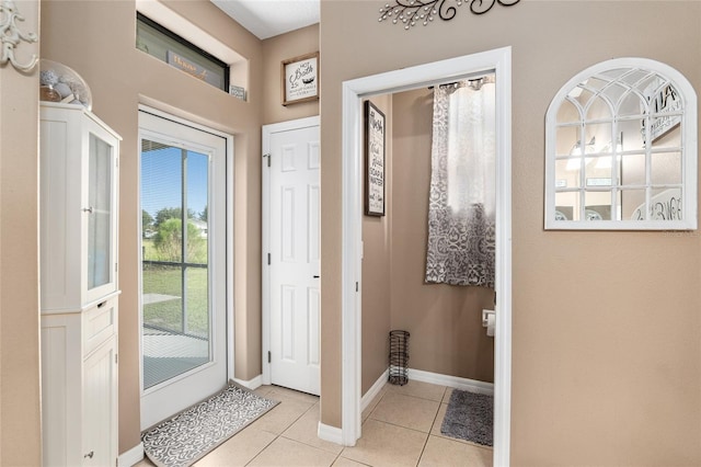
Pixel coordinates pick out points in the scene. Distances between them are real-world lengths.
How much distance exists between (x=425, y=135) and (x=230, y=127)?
1.61 m

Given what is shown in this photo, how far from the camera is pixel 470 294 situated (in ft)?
9.14

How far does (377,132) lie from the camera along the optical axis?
2656mm

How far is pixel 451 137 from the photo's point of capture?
2.73m

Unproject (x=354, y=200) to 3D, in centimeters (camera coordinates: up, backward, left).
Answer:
(20, -201, -2)

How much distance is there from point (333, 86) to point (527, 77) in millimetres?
1061

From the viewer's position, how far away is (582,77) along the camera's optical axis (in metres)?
1.50

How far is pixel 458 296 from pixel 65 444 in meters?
2.56

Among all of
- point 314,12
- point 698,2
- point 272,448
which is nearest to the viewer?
point 698,2

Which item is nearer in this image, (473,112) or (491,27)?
(491,27)

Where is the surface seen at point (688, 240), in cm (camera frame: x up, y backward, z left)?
(-3, -139, -140)

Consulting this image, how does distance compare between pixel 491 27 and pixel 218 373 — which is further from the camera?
pixel 218 373

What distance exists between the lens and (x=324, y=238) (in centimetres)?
209

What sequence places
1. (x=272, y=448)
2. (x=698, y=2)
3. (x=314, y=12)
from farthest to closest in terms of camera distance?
(x=314, y=12), (x=272, y=448), (x=698, y=2)

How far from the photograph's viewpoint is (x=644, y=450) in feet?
4.78

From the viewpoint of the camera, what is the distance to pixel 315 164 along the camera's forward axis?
2.65m

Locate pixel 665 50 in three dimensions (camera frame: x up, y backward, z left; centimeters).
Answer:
(76, -140, -131)

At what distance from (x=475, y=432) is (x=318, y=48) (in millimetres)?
3005

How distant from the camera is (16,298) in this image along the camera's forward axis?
1244 mm

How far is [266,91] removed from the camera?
2.87 m

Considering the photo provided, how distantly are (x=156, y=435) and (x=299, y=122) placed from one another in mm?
2385

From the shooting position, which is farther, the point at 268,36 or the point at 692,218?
the point at 268,36

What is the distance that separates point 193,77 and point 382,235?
1.81 meters
